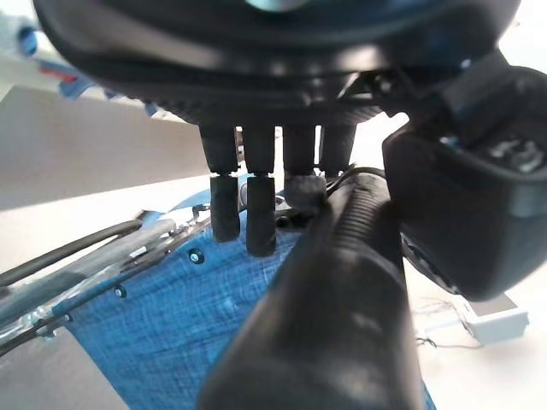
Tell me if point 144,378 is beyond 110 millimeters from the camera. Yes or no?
Yes
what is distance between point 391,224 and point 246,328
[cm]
roughly 5.1 centimeters
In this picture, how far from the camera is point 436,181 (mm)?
Maybe 65 millimeters.
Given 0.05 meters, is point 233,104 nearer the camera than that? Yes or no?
No
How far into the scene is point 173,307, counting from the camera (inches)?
About 8.0 inches from the camera.
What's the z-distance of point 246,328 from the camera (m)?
About 0.045 meters from the camera.
